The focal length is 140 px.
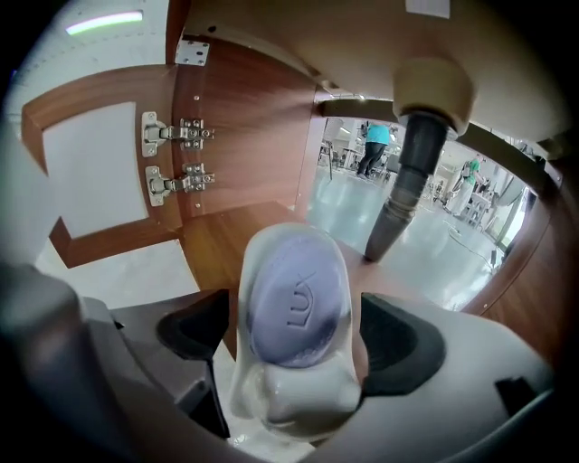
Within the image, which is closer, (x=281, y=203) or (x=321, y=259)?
(x=321, y=259)

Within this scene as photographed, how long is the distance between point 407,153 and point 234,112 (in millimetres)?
269

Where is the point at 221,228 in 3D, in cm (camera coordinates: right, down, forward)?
(-12.4, 0.0, 22.8)

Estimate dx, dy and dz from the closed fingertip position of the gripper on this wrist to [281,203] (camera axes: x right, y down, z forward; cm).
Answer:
(-2.0, -12.3, 28.5)

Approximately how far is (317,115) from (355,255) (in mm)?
372

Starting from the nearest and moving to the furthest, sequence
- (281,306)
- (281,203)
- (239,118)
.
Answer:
(281,306)
(239,118)
(281,203)

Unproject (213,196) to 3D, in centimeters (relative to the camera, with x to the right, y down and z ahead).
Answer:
(-15.5, -6.2, 24.7)

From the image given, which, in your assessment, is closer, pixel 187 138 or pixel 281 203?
pixel 187 138

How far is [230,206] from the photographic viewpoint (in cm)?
28.5

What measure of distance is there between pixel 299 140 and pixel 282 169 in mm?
92

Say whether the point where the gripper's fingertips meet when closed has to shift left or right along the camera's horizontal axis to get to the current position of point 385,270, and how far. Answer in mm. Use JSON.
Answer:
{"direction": "right", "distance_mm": 166}

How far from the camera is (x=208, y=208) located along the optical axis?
0.252m

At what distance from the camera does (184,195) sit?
0.203m

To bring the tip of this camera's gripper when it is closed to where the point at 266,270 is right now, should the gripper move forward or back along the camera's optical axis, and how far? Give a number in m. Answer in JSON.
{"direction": "back", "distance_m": 0.049}

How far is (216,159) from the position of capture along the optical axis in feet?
0.714

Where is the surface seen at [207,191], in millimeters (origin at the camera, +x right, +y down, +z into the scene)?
(-160, -71, 234)

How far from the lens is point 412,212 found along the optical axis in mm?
109

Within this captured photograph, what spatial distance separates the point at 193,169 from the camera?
195 mm

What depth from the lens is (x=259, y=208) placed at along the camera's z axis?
31.1 centimetres

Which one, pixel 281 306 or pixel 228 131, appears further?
pixel 228 131

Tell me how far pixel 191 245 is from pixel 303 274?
201 mm

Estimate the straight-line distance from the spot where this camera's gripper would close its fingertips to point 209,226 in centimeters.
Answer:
19.3

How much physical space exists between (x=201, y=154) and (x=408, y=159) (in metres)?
0.286

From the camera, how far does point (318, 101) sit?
28.9 cm

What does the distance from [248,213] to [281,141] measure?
0.187 m

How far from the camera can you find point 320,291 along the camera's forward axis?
5.5 centimetres

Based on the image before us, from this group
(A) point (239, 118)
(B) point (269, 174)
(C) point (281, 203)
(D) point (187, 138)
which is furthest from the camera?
(C) point (281, 203)
